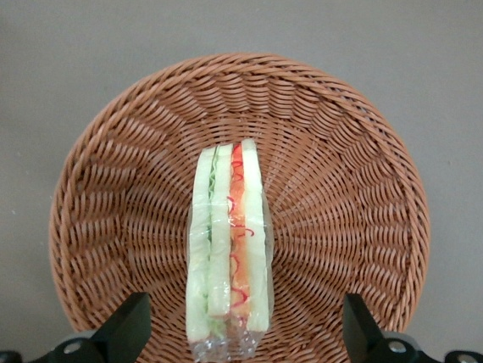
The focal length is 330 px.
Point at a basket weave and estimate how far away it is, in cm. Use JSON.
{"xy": [343, 185], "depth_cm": 29.2}
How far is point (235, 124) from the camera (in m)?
0.285
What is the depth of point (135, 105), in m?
0.237
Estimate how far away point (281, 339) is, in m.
0.307
